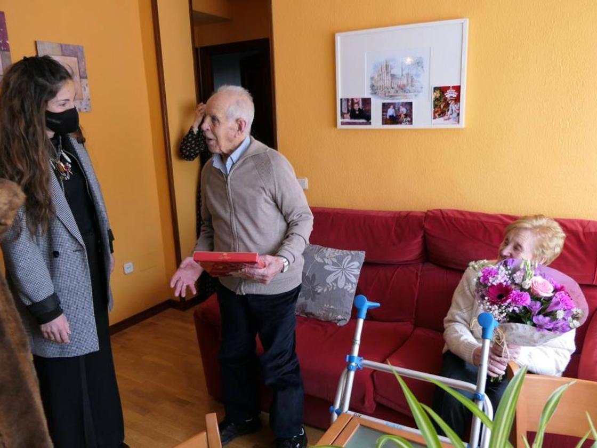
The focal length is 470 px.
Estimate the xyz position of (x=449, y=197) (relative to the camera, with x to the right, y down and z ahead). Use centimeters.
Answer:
(84, -15, 259)

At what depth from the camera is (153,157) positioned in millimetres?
3635

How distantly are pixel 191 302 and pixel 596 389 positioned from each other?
10.4ft

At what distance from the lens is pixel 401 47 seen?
8.26ft

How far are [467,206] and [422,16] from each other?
104 centimetres

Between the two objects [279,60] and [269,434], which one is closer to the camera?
[269,434]

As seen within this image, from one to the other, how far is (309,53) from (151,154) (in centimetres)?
152

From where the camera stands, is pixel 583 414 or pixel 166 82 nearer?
pixel 583 414

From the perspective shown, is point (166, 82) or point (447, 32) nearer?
point (447, 32)

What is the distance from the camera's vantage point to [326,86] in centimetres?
283

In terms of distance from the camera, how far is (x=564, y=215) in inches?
92.2

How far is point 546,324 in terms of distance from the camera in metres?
1.31

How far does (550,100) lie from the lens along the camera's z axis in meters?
2.26

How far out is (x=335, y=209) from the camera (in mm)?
2818

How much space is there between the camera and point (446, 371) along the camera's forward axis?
1.82 m

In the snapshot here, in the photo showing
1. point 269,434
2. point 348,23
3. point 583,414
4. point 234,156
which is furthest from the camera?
point 348,23

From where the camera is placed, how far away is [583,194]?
2.27m

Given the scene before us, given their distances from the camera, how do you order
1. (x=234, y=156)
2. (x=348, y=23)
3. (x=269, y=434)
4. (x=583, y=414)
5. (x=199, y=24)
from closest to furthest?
(x=583, y=414)
(x=234, y=156)
(x=269, y=434)
(x=348, y=23)
(x=199, y=24)

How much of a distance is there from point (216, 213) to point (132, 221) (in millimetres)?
1784

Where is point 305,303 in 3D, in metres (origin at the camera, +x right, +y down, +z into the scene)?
(0.04, 0.41, 2.45)

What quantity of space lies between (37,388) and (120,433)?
104cm

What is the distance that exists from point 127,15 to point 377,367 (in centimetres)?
309

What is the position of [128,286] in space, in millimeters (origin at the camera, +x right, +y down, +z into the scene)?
(-1273, 468, 3506)
